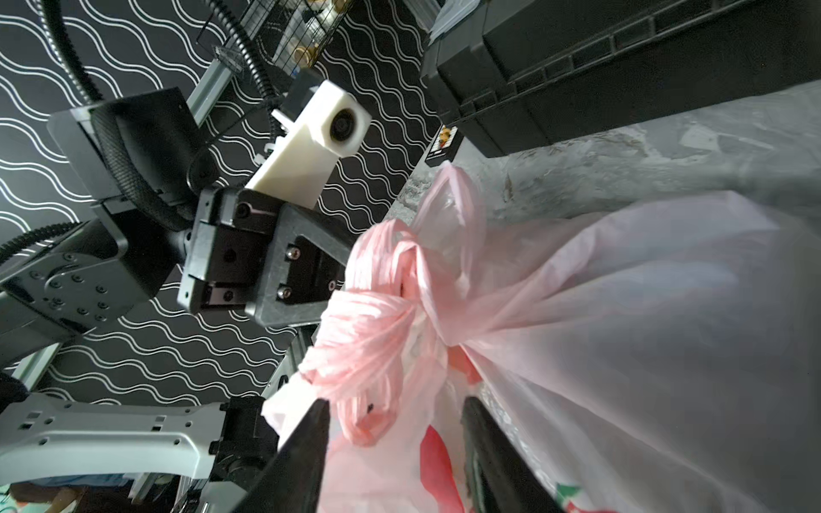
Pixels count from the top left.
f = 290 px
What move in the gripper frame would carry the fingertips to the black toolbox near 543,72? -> Right by 14.2 cm / up by 11.0 cm / forward by 26.9 cm
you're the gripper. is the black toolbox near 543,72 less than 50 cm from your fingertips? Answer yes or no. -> Yes
